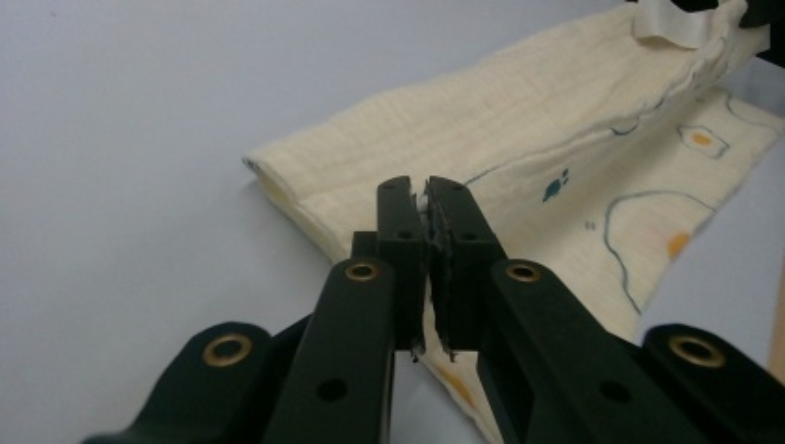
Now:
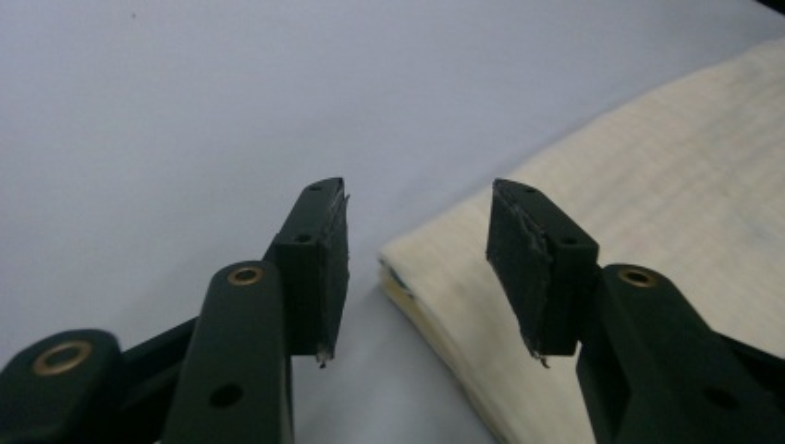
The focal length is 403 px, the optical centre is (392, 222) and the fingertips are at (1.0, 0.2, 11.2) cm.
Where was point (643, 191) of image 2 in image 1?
[478, 106]
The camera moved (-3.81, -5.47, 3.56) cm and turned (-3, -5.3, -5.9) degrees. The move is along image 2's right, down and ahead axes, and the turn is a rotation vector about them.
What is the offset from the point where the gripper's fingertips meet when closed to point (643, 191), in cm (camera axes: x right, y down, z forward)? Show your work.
In image 1: (478, 106)
Lens distortion: small
Corrected for the turn = (478, 106) rotated by (3, 5.3, 5.9) degrees = (533, 91)
Disparity in x = 533 - 643 = -110 px
Pixels from centre = 533 - 392 = 141 px
Depth = (focal length · move right - pixels from centre · move ahead) / disparity = (403 · (-3.81) - 141 · 3.56) / (-110) = (-1535.43 - 501.96) / (-110) = -2037.39 / (-110) = 18.5 cm
Right of the camera = (x - centre x) · depth / focal length = (643 - 392) · 18.5 / 403 = 11.5 cm
Down from the camera = (y - centre y) · depth / focal length = (191 - 222) · 18.5 / 403 = -1.4 cm
From the fingertips = (right, down, depth) - fingertips = (11.5, -1.4, 18.5) - (1.0, 0.2, 11.2) = (10.5, -1.6, 7.3) cm
Between the fingers? no
